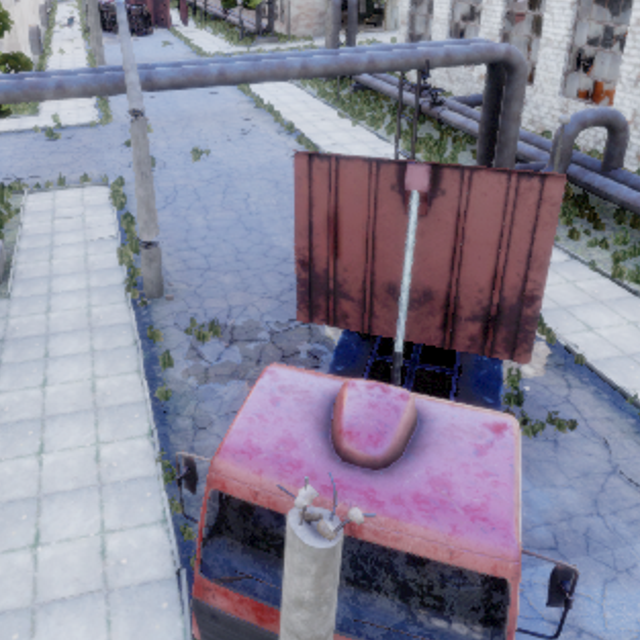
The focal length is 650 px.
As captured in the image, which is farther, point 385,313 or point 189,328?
point 189,328

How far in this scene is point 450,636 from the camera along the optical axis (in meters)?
6.54

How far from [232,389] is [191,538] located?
3.66m

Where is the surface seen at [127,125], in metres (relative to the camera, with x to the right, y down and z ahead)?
(-9.47, -9.58, 30.19)

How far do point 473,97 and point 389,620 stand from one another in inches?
1090

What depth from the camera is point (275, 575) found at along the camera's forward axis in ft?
22.5

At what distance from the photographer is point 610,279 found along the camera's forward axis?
18.1 m

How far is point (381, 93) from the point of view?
32.7 m

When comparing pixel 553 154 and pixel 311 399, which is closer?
pixel 311 399

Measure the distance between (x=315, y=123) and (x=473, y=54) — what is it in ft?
44.7

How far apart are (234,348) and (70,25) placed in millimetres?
65842

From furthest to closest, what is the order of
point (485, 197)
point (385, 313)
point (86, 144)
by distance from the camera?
point (86, 144), point (385, 313), point (485, 197)

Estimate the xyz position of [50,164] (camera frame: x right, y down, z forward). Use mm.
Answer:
(-11165, -6396, 25027)

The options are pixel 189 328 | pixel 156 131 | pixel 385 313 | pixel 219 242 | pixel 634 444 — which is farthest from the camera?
pixel 156 131

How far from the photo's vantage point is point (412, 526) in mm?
6276

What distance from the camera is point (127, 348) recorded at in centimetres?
1444

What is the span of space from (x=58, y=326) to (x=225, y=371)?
445 cm

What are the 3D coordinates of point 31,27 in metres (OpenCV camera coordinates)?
(-19.07, -19.37, 38.66)

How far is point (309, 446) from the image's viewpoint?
677cm

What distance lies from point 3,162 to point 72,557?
20640mm

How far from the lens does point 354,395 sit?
703 centimetres

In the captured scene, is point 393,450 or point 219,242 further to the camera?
point 219,242

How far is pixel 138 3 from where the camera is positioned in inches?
2425
